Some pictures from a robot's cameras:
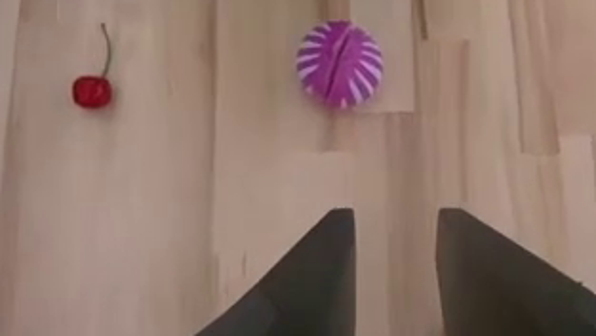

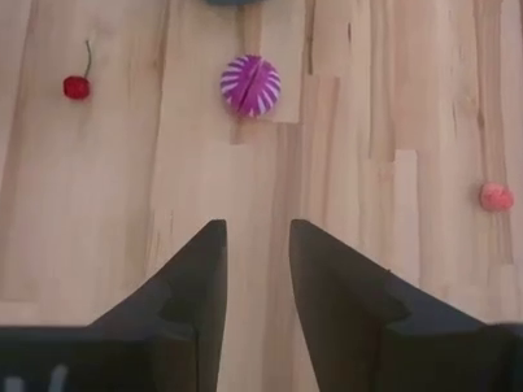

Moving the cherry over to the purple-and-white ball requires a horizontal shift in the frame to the right.
